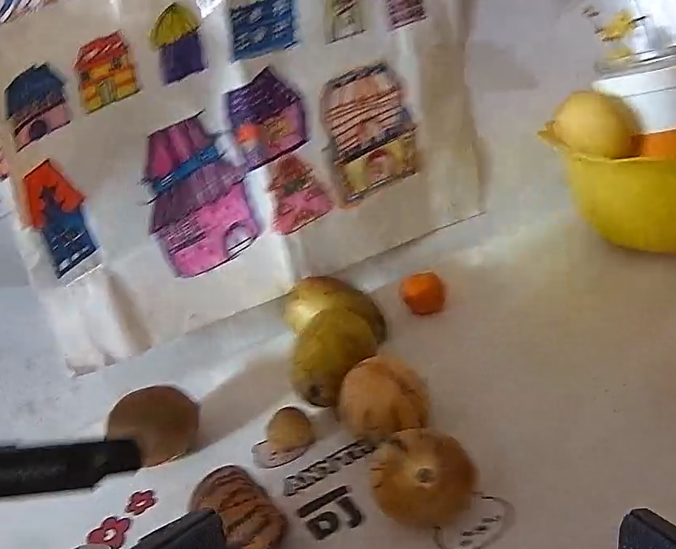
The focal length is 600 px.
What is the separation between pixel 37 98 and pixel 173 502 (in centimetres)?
27.0

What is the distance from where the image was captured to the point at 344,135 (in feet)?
1.488

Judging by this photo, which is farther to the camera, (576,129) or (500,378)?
(576,129)

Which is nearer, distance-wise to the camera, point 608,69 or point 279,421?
point 279,421

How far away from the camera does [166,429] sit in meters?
0.363

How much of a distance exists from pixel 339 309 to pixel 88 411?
21.8cm

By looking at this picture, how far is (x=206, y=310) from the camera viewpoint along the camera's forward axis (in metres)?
0.443

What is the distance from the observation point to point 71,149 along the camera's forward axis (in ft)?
1.238

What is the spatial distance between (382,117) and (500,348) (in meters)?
0.199

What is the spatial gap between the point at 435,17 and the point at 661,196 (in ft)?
0.733

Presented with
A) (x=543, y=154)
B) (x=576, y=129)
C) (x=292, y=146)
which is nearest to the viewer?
(x=576, y=129)

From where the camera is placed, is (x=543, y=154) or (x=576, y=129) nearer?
(x=576, y=129)

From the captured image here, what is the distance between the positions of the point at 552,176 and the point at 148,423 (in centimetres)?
41.4

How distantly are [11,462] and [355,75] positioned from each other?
354 mm

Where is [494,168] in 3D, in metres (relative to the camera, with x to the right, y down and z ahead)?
(0.136, -0.097, 0.525)

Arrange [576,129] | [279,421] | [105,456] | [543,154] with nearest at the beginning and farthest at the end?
1. [105,456]
2. [279,421]
3. [576,129]
4. [543,154]

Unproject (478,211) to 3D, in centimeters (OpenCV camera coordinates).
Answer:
(12.3, -5.7, 53.0)

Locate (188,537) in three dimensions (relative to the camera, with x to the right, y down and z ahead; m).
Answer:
(-0.030, 0.049, 0.108)

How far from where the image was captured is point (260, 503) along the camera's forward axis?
27.3cm

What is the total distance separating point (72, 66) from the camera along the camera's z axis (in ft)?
1.171

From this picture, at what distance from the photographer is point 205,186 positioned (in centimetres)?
42.5

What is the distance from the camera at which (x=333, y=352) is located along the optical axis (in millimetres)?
362

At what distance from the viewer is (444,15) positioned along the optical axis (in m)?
0.457
